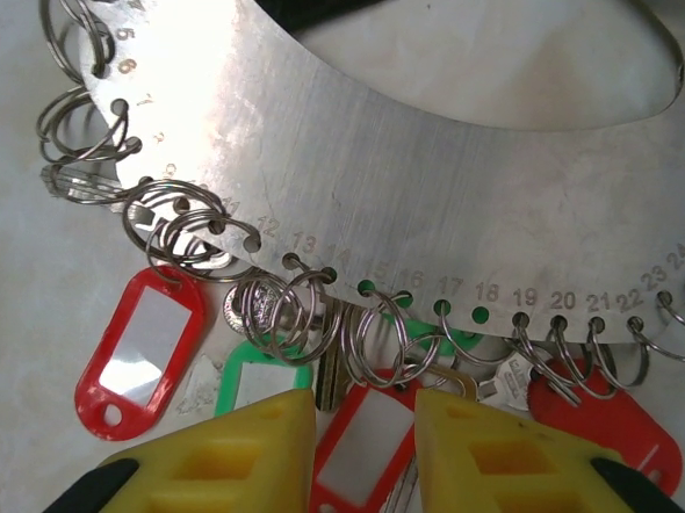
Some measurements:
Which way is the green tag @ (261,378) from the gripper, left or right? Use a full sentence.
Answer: Aligning the TCP with the green tag @ (261,378) requires a shift to the left.
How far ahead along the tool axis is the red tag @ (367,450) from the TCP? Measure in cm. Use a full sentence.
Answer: Projected onto the approach axis, the distance from the fingertips to the red tag @ (367,450) comes to 1.6cm.
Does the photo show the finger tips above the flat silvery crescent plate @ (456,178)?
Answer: No.
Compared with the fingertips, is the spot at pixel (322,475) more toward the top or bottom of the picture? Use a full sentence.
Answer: The spot at pixel (322,475) is nearer the bottom of the picture than the fingertips.
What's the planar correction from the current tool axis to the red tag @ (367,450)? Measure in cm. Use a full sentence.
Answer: In the plane at right angles to the fingers, the tool must move to align with the red tag @ (367,450) by 0.0cm right and 3.1cm down.
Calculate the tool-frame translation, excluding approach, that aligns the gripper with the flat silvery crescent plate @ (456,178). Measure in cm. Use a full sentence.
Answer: In the end effector's frame, pointing the fingers straight at the flat silvery crescent plate @ (456,178) calls for a shift of 2.4cm right and 3.5cm up.
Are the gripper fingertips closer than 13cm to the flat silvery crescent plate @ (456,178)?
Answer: yes
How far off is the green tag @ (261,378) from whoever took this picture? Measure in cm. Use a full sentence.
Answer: In camera coordinates, the green tag @ (261,378) has a depth of 11.9cm.
